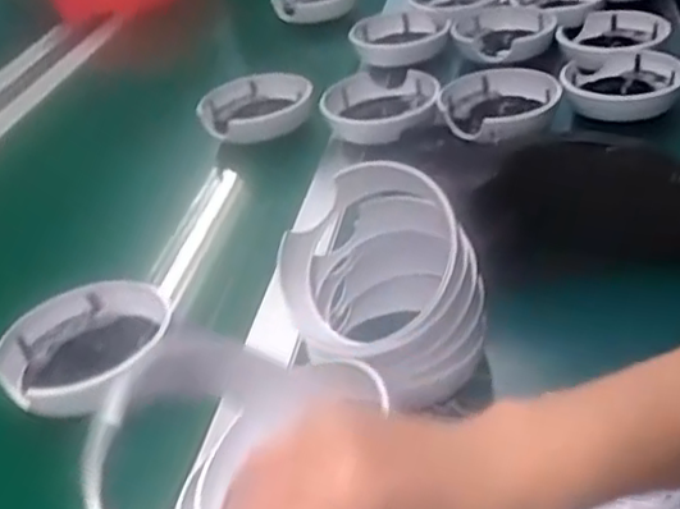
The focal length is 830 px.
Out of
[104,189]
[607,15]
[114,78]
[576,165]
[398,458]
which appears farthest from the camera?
[104,189]

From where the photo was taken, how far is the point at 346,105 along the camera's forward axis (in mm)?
866

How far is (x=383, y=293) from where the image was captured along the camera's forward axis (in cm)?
59.4

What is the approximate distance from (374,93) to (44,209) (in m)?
1.173

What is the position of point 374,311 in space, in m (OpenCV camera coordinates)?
(0.026, 0.041, 0.602)

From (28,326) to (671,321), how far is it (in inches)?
18.70

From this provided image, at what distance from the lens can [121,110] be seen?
1750 mm

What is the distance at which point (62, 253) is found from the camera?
1.904 meters

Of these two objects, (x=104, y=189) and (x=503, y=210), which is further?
(x=104, y=189)

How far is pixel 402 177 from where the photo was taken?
51.3 cm

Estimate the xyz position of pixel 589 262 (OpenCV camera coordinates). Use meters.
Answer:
(0.188, 0.006, 0.608)

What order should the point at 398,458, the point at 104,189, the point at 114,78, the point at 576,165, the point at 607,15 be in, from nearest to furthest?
the point at 398,458
the point at 576,165
the point at 607,15
the point at 114,78
the point at 104,189

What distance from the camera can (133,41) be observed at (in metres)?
1.636

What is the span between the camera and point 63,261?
1.917 meters

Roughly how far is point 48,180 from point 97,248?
222mm

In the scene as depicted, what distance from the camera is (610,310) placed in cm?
61.7

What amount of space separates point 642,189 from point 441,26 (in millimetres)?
485

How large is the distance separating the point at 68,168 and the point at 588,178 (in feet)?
4.729

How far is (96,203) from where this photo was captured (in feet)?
6.198

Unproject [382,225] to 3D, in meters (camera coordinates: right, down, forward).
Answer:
(0.029, -0.019, 0.559)

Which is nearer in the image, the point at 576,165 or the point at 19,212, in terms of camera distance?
the point at 576,165

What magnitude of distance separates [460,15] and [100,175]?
1.085 m
